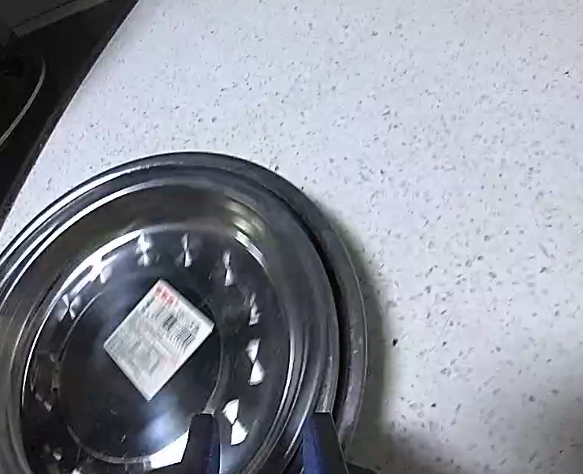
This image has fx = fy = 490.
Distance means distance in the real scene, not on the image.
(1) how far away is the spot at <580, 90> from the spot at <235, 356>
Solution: ~20.7 cm
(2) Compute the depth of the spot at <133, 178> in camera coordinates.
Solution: Roughly 20.8 cm from the viewpoint.
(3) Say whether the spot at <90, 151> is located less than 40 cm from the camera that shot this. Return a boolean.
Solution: true
